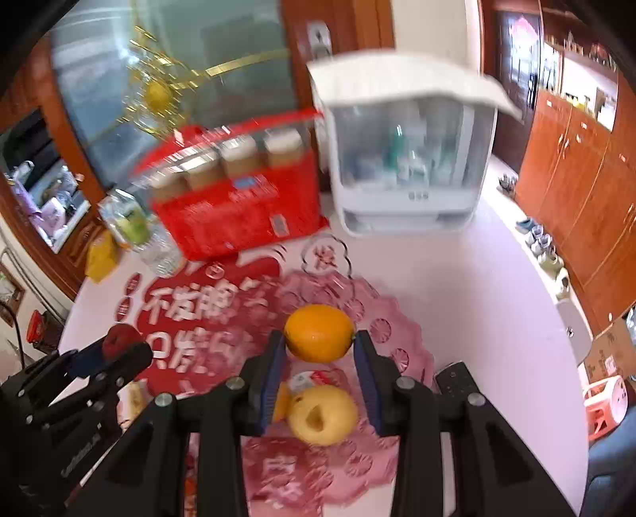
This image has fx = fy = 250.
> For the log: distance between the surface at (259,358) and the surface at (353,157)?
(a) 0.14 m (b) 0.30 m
b
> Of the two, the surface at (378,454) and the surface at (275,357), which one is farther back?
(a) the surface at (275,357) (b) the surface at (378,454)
b
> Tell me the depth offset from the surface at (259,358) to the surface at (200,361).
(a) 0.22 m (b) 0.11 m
a
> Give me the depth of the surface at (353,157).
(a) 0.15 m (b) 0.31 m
b
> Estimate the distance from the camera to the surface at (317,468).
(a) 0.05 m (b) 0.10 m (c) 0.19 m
c
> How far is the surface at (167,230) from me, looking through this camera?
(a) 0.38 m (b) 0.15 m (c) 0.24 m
a
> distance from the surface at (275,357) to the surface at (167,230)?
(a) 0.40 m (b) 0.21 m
a
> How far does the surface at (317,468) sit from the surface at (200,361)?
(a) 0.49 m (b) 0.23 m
b
